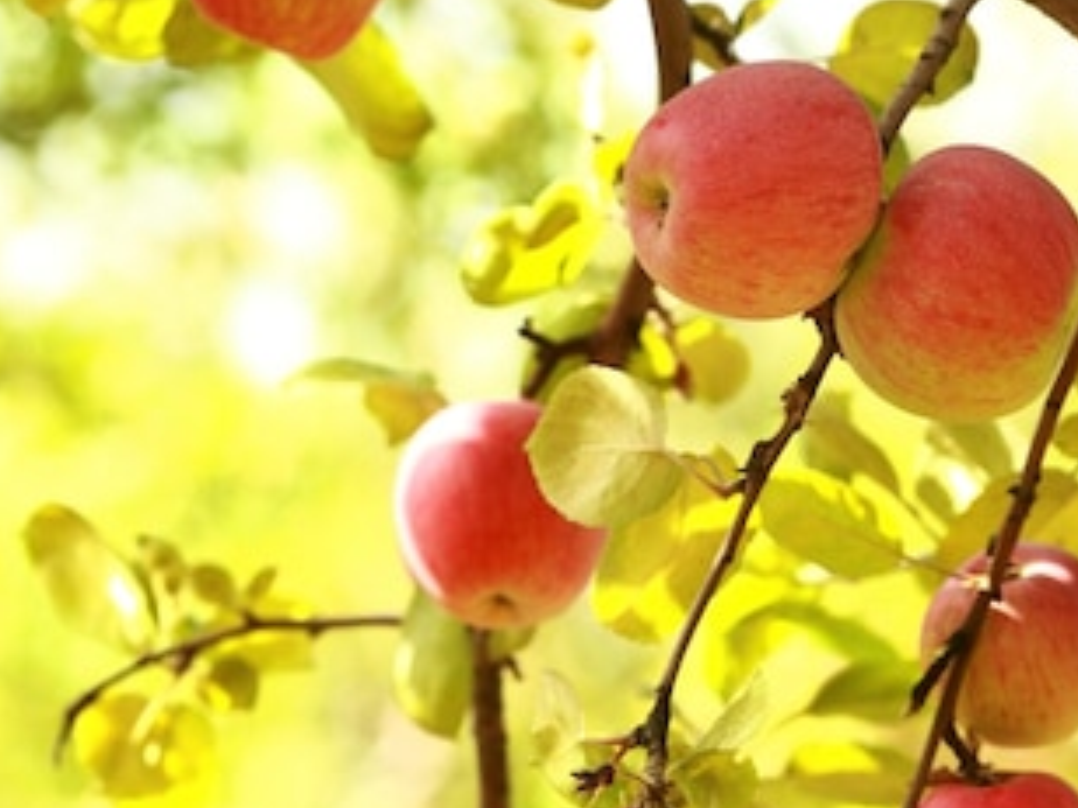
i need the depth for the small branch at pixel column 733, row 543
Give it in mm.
Depth: 925 millimeters.
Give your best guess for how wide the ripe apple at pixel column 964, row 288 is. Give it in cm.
My estimate is 6.5 centimeters.
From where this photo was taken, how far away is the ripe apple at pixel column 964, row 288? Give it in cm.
Maybe 94.8 centimeters.
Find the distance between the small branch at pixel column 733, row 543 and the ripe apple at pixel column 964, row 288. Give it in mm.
roughly 86 millimeters
